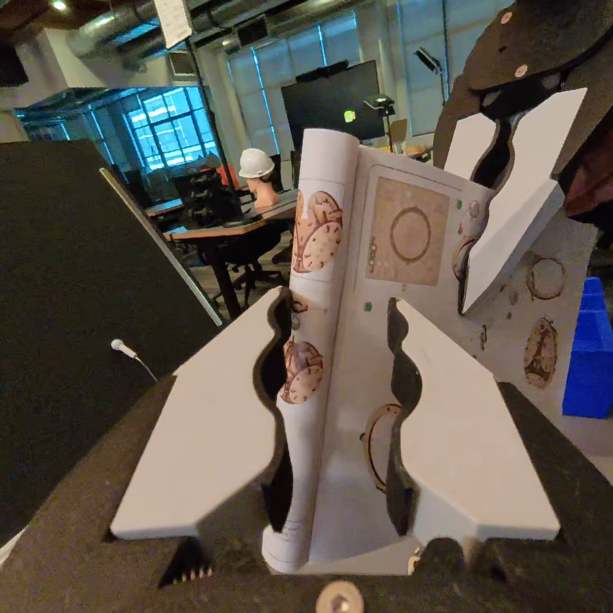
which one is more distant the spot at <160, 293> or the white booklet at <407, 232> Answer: spot at <160, 293>
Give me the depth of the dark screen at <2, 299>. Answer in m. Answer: 0.363
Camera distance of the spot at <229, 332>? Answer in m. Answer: 0.112
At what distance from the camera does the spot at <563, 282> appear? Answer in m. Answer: 0.202
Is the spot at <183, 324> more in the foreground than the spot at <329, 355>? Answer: No.
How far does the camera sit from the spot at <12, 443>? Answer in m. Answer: 0.326
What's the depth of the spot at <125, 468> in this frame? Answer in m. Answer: 0.074
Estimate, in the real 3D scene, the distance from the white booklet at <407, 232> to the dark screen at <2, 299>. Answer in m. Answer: 0.360
